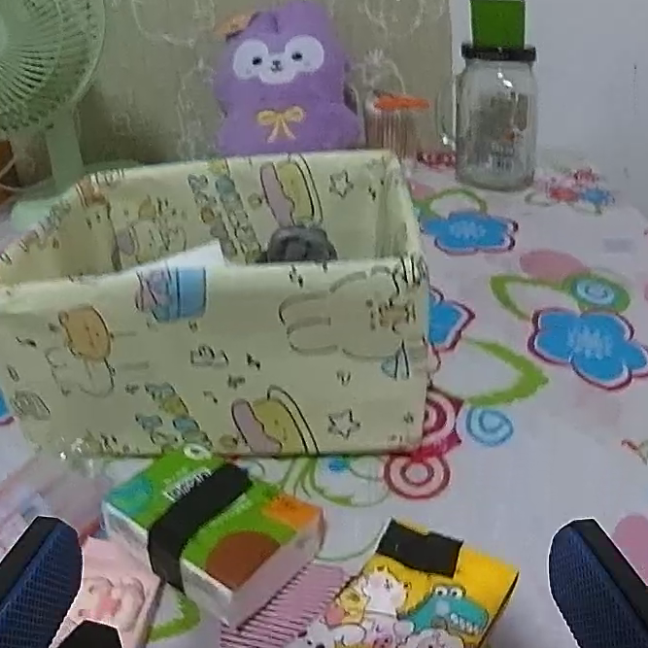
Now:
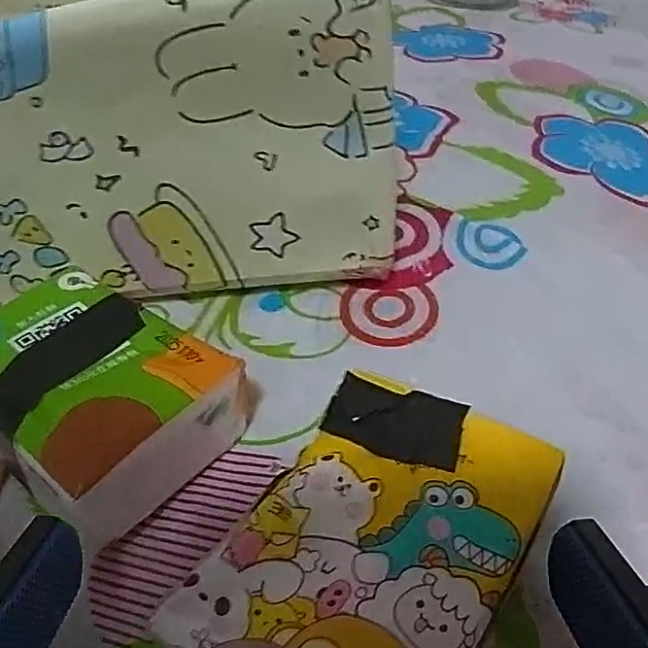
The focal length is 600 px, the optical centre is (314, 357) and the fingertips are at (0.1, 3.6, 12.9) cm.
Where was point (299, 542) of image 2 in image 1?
[363, 615]
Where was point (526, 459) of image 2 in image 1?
[495, 572]
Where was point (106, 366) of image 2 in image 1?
[236, 511]
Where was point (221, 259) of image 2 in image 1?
[305, 436]
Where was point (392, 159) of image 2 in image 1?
[424, 373]
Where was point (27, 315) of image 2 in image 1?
[170, 474]
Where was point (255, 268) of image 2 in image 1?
[328, 443]
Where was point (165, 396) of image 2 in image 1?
[281, 531]
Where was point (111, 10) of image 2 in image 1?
[252, 278]
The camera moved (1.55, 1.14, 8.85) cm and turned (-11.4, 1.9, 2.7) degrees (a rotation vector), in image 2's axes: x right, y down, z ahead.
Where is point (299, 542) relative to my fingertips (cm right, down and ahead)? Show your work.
Same point in image 1: (363, 615)
Lens distortion: too large to triangulate
Depth ≈ 10.4 cm
Right of the camera = (x - centre x) · depth / focal length = (299 - 314) · 10.4 / 600 = -0.3 cm
Down from the camera = (y - centre y) · depth / focal length = (542 - 357) · 10.4 / 600 = 3.2 cm
Offset = (right, down, depth) - fingertips = (-0.3, 3.2, 10.4) - (0.1, 3.6, 12.9) = (-0.4, -0.4, -2.5) cm
Between the fingers? yes
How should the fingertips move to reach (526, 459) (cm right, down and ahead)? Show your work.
Same point in image 1: (495, 572)
Lens distortion: too large to triangulate
Depth ≈ 11.1 cm
Right of the camera ≈ 4.1 cm
Down from the camera ≈ 2.0 cm
Offset = (right, down, depth) - fingertips = (4.1, 2.0, 11.1) - (0.1, 3.6, 12.9) = (4.0, -1.6, -1.8) cm
Between the fingers? no
